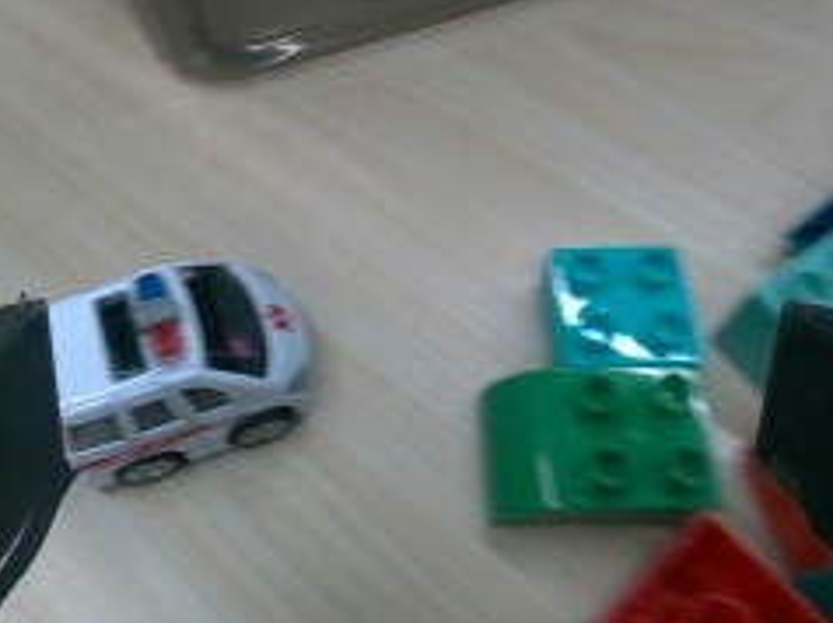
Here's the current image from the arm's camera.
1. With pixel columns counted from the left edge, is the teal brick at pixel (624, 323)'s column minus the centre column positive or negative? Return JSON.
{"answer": "positive"}
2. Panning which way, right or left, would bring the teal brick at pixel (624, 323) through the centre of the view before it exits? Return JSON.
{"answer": "right"}
